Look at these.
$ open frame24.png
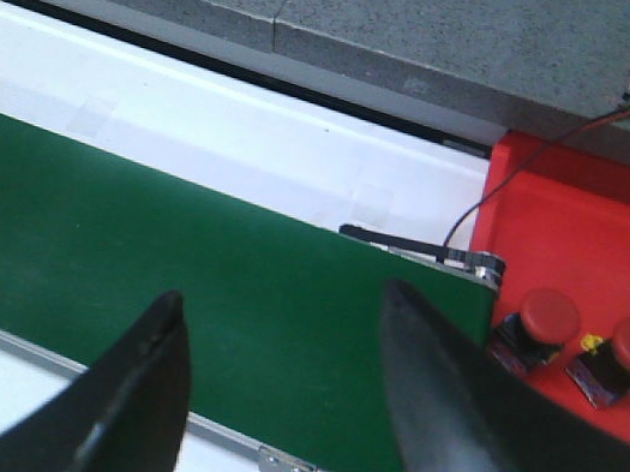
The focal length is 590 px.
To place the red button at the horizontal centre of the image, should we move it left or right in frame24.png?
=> left
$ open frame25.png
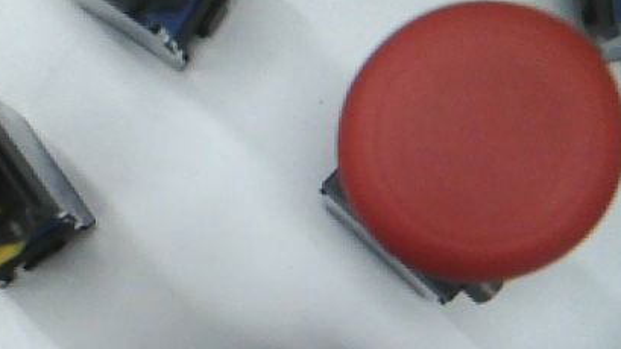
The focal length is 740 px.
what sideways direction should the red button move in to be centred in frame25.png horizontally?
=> left
